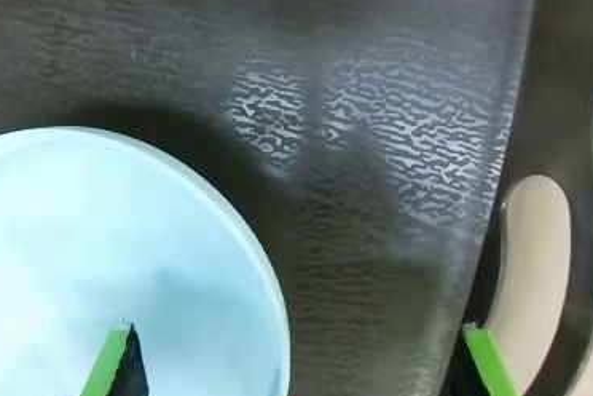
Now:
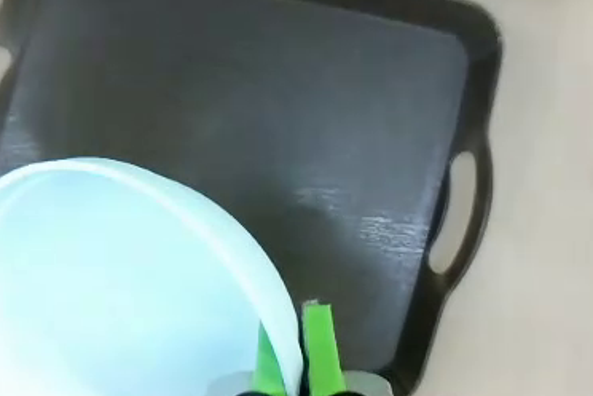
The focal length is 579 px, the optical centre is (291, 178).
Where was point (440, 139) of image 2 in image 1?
[484, 142]
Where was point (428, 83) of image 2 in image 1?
[454, 17]
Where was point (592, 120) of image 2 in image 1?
out of view
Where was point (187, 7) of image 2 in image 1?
out of view
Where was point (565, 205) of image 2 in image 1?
out of view
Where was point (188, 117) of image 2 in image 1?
out of view
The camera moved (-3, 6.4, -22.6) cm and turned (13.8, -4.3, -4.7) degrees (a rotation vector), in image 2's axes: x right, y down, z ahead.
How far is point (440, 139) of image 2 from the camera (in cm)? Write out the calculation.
Same point in image 1: (484, 142)
Lens distortion: too large to triangulate
Estimated depth ~ 39.8 cm
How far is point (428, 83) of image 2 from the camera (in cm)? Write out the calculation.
Same point in image 1: (454, 17)
Lens distortion: too large to triangulate
Estimated depth ~ 40.2 cm
